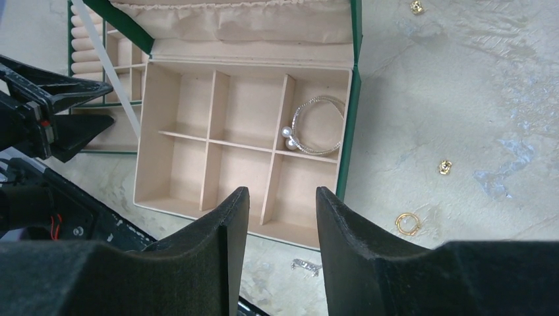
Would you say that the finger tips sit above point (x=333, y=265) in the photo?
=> yes
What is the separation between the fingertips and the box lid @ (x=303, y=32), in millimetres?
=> around 158 mm
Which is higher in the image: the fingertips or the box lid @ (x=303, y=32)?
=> the box lid @ (x=303, y=32)
